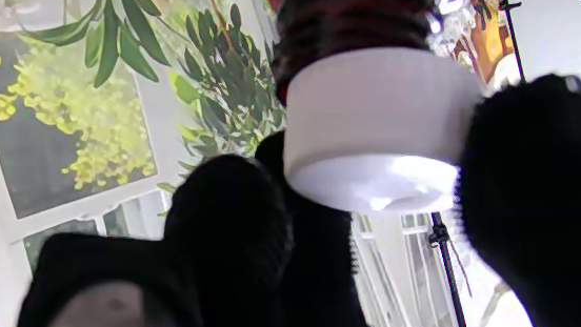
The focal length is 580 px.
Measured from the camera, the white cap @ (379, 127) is 3 in away.
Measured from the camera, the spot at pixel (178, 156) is 28 in away.
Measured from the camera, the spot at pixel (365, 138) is 3 in away.
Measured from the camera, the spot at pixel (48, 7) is 22 in away.
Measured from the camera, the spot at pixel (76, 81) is 23 in away.
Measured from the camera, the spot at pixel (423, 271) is 55 in away.
